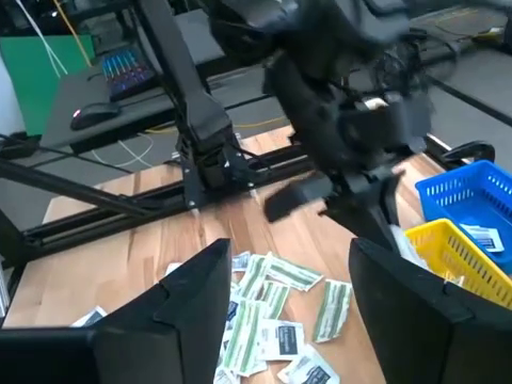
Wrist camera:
* **sideways and up-down fingertip shift to the yellow bin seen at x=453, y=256:** 0.216 m to the right / 0.160 m down
* **wrist-cam end effector alignment to the green-striped bandage packet seen at x=333, y=313:** 0.072 m to the right / 0.221 m down
* **fingertip-to-green-and-white strip packet seen at x=290, y=273 distance:** 0.367 m
* **end effector to the green-striped bandage packet seen at x=333, y=313 axial:** 0.233 m
